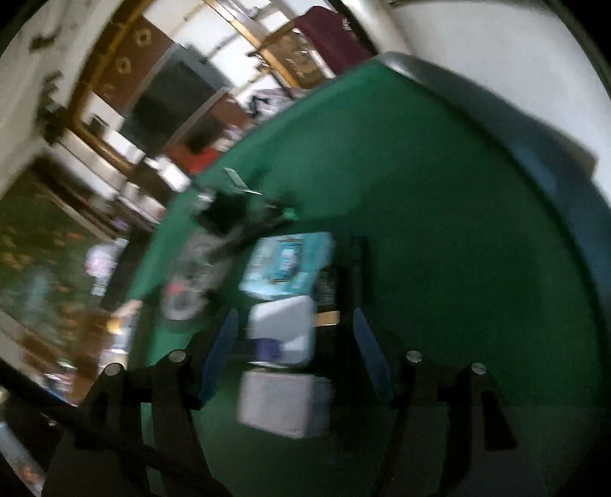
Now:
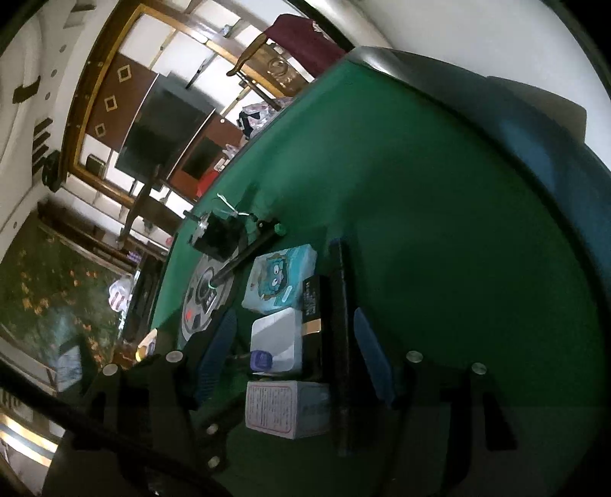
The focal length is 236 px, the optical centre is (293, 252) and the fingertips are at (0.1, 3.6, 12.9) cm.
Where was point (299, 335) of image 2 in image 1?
[311, 326]
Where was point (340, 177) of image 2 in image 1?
[361, 173]
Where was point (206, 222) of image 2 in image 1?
[214, 195]
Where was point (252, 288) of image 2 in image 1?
[256, 270]
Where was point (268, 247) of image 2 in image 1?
[275, 229]
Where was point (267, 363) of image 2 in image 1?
[271, 352]
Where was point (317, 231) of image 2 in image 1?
[331, 220]
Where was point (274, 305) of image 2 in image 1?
[282, 291]
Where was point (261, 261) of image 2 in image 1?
[269, 243]
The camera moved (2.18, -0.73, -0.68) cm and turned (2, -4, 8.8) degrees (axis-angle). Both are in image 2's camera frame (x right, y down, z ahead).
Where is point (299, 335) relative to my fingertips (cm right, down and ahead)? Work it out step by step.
Same point in image 1: (311, 326)
Lens distortion: small
With the camera's turn undone = (311, 326) rotated by (-2, 4, -8.8) degrees = (340, 331)
Shift in x = 340 - 299 = 41 px
Pixels from centre = 340 - 293 = 47 px
Depth = (focal length * move right - pixels from centre * move ahead) / shift = (236 * 2.18 - 47 * (-0.68)) / 41 = (514.48 - (-31.96)) / 41 = 546.44 / 41 = 13.3 cm
Right of the camera: about 0.4 cm
Down from the camera: about 4.9 cm
From the fingertips = (right, down, depth) - fingertips = (0.4, 4.9, 13.3) - (0.1, 3.6, 12.9) = (0.3, 1.3, 0.4) cm
Between the fingers? maybe
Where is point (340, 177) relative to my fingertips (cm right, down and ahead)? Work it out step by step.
Same point in image 1: (361, 173)
Lens distortion: small
With the camera's turn undone = (361, 173) rotated by (-2, 4, -8.8) degrees = (366, 170)
Shift in x = 366 - 340 = 26 px
Pixels from centre = 366 - 293 = 73 px
Depth = (focal length * move right - pixels from centre * move ahead) / shift = (236 * 2.18 - 73 * (-0.68)) / 26 = (514.48 - (-49.64)) / 26 = 564.12 / 26 = 21.7 cm
Right of the camera: about 4.5 cm
Down from the camera: about -7.3 cm
From the fingertips = (right, down, depth) - fingertips = (4.5, -7.3, 21.7) - (0.1, 3.6, 12.9) = (4.4, -10.9, 8.8) cm
Between the fingers? no
